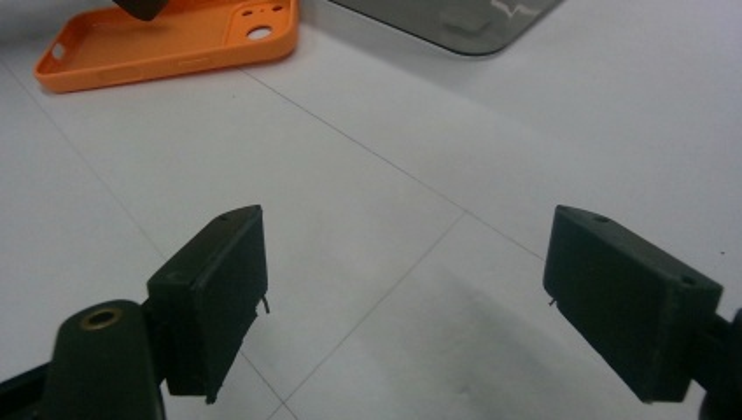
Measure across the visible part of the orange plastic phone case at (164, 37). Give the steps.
Physical size ≈ 15.6 cm
Endpoints: (43, 56), (298, 18)
Size in pixels = sqrt((298 - 43)^2 + (56 - 18)^2) = 258 px
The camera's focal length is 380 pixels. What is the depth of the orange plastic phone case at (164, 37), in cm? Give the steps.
Distance from the camera = focal length * physical size / size in pixels = 380 * 15.6 / 258 = 23.0 cm
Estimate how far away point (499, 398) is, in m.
0.111
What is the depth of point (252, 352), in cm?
12.5
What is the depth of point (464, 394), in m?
0.112
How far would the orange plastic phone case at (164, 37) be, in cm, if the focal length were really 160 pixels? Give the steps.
Distance from the camera = focal length * physical size / size in pixels = 160 * 15.6 / 258 = 9.7 cm
